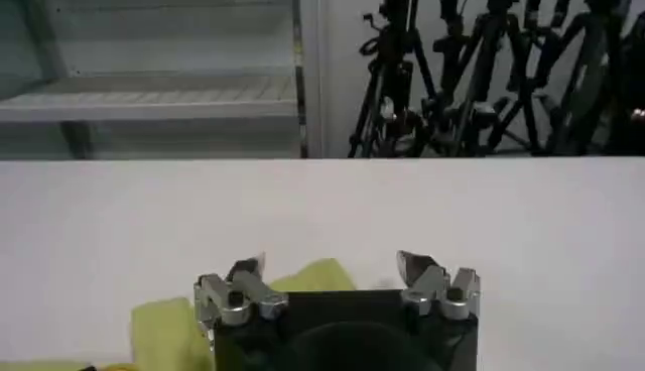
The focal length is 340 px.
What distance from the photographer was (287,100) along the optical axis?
82.9 cm

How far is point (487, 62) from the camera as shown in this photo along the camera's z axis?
3.011ft

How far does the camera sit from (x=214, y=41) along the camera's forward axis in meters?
1.108

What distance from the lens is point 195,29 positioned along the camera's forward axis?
1.093m

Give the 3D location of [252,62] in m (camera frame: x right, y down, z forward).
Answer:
(-0.253, -0.443, 1.138)

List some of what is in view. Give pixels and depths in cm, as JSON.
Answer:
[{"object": "shirt", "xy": [313, 274], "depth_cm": 24.3}]

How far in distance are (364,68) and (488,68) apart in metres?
0.460

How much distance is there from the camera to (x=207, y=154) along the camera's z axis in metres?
1.284

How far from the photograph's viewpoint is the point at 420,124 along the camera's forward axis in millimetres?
946

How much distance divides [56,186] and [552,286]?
495 millimetres

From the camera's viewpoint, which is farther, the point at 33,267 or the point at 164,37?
the point at 164,37

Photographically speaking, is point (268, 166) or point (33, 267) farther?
point (268, 166)

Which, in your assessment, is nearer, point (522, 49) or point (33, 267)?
point (33, 267)

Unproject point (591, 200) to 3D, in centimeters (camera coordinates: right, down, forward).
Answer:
(25.6, 0.8, 32.0)

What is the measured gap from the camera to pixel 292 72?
1.092 meters

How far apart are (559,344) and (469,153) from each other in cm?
90.9

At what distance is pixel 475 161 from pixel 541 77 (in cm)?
88.9

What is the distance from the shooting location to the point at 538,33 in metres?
0.993
